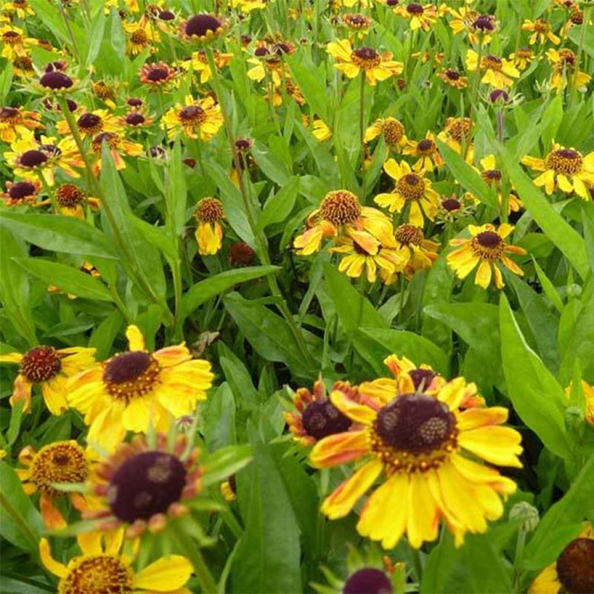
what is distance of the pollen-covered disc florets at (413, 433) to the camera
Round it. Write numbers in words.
Thirty centimetres
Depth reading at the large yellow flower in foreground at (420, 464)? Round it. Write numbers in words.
Thirty centimetres
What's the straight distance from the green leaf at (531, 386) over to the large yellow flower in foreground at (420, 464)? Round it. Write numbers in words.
Twelve centimetres
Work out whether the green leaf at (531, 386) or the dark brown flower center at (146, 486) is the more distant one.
The green leaf
